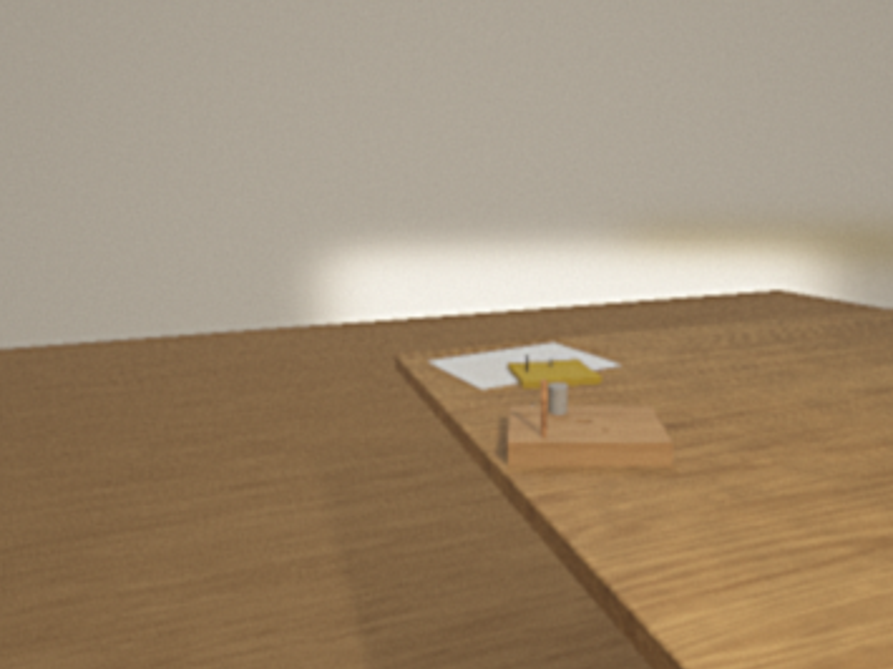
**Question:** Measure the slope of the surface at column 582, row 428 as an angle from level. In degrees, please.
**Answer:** around 0 deg

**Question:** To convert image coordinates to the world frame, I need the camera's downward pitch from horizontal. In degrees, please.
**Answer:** around 12 deg

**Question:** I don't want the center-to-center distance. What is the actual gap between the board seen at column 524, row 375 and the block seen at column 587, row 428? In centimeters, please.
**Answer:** around 17 cm

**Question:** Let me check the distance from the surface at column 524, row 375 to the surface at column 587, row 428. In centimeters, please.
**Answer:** around 30 cm

